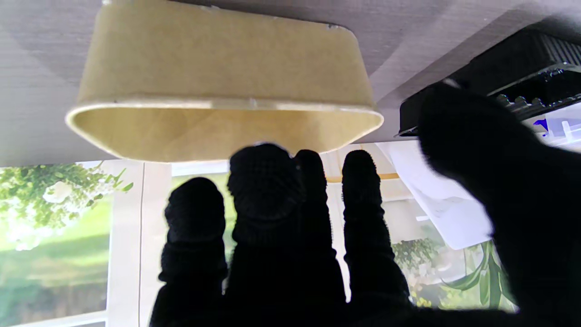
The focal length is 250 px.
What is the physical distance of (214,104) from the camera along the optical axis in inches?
4.34

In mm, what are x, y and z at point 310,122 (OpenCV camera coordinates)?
(13, -36, 228)

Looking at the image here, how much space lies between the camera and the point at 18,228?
1.107ft

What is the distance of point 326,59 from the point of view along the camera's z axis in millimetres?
139

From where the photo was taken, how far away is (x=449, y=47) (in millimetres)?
185

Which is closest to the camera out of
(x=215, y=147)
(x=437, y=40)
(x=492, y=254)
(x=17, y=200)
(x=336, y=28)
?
(x=336, y=28)

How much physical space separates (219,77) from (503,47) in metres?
0.212

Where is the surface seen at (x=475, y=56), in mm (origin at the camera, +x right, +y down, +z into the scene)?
(149, -87, 204)

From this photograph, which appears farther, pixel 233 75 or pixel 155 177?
pixel 155 177

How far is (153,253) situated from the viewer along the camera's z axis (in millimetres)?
353

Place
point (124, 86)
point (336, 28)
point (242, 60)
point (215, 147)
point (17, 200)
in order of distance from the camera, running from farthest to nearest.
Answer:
point (17, 200)
point (215, 147)
point (336, 28)
point (242, 60)
point (124, 86)

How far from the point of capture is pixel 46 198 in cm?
35.3

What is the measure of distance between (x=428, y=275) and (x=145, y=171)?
475 mm

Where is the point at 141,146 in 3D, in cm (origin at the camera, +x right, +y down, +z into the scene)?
(-11.3, -1.1, 17.9)

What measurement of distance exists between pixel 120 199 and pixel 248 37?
36.3 cm

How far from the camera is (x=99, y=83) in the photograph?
99mm

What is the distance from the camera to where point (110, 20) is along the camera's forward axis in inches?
4.36

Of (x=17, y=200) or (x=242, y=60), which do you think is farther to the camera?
(x=17, y=200)

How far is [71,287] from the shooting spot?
1.084 ft

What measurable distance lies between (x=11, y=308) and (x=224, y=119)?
15.46 inches

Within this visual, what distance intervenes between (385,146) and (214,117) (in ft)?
1.192

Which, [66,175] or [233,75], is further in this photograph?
[66,175]

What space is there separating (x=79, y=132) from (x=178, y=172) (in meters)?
0.297
